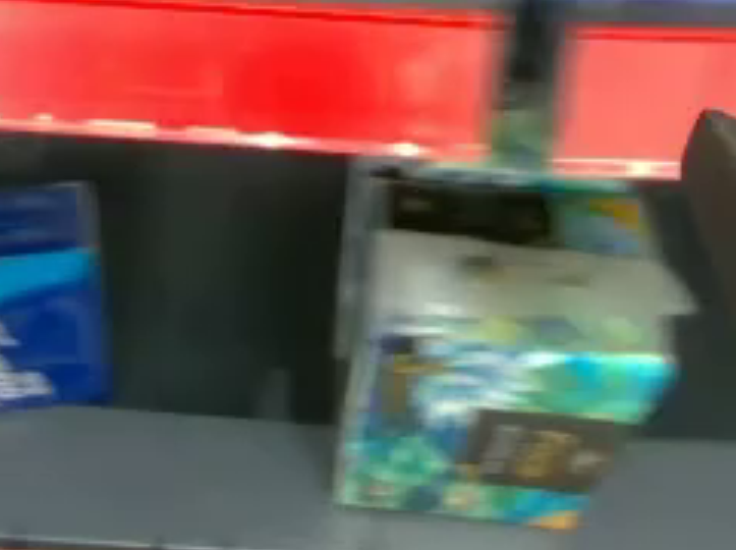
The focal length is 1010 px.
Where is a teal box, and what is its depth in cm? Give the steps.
Location: (514, 365)
Opposite edges: (351, 337), (677, 356)
Apparent span = √((677 − 351)² + (356 − 337)²) = 327 px
Real span ≈ 14.2 cm
Depth = focal length × real span ÷ apparent span = 1010 × 14.2 ÷ 327 = 43.9 cm
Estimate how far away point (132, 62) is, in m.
0.265
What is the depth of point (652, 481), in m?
0.606
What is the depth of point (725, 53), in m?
0.253
